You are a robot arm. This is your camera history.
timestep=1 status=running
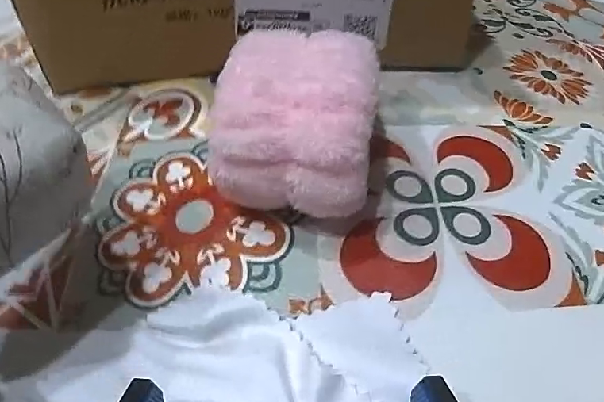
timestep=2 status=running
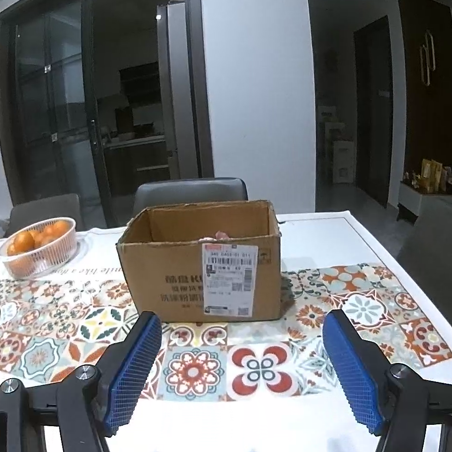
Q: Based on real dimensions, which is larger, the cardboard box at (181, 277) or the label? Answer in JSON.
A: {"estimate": "cardboard box"}
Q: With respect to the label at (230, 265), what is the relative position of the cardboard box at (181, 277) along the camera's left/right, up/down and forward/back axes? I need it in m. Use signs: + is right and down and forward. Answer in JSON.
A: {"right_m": -0.070, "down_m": 0.019, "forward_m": 0.011}
